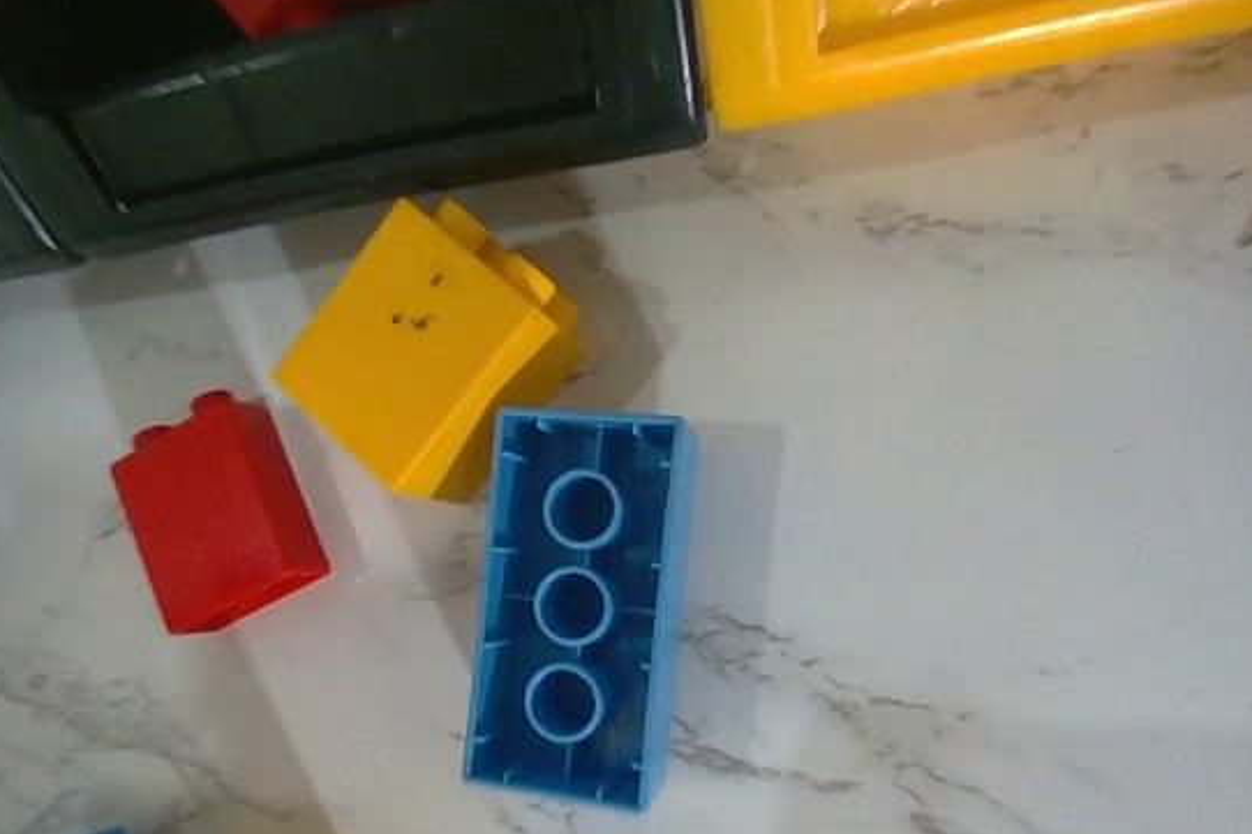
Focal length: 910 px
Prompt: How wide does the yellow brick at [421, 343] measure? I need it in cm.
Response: Side to side, the width of the yellow brick at [421, 343] is about 3.4 cm.

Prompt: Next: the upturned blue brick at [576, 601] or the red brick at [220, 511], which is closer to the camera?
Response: Measured from the camera, the closer of the upturned blue brick at [576, 601] and the red brick at [220, 511] is the upturned blue brick.

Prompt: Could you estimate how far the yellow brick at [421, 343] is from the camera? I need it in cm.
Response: The yellow brick at [421, 343] appears at a camera distance of 14.8 cm.

